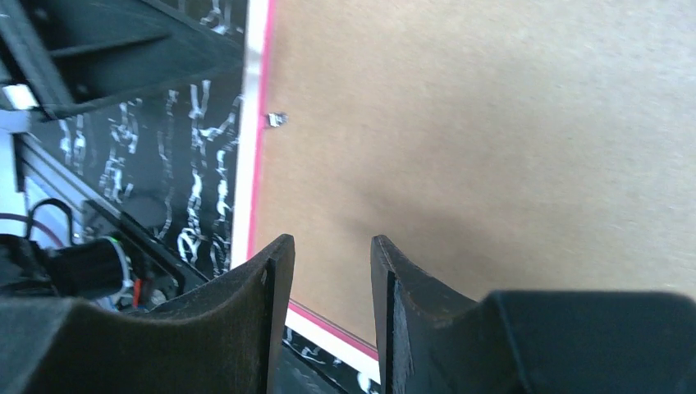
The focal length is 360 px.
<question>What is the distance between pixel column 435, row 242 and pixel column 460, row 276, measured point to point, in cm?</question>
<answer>2.0 centimetres</answer>
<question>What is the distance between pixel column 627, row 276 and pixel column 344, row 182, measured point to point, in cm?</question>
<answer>13.7 centimetres</answer>
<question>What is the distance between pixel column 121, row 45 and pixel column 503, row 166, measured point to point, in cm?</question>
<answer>18.1 centimetres</answer>
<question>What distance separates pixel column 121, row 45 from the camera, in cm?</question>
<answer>16.1 centimetres</answer>
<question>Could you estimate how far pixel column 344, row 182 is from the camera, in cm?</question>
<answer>20.5 centimetres</answer>
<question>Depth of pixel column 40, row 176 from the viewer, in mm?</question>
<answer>503 millimetres</answer>
